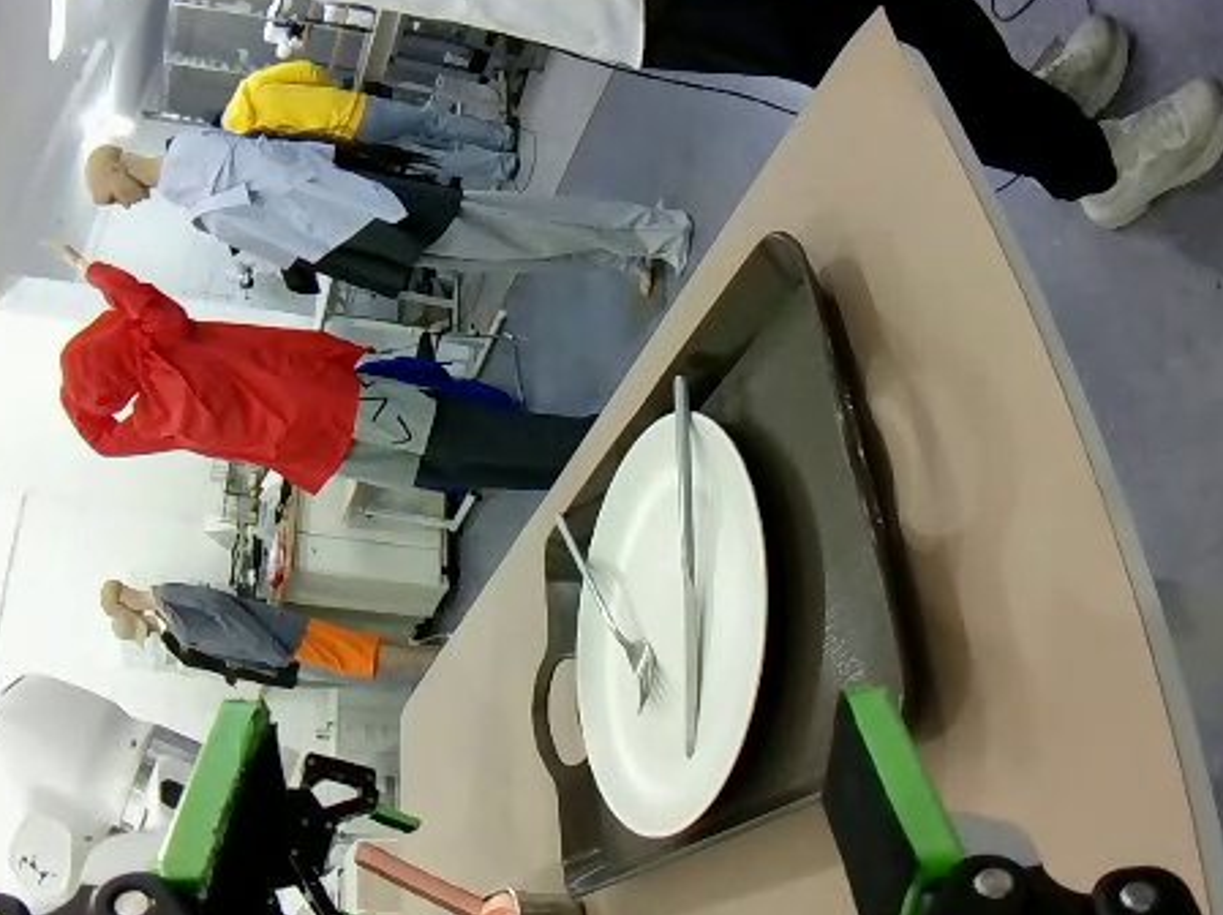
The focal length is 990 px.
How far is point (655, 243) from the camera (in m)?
2.666
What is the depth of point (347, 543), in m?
4.619
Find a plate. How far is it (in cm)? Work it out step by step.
Pixel: (668, 635)
Endpoints: (672, 418), (672, 834)
Apparent span = 834 - 418 = 416 px
Actual span ≈ 25.4 cm
Depth = focal length * actual span / apparent span = 990 * 25.4 / 416 = 60.4 cm
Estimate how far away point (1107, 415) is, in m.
1.314
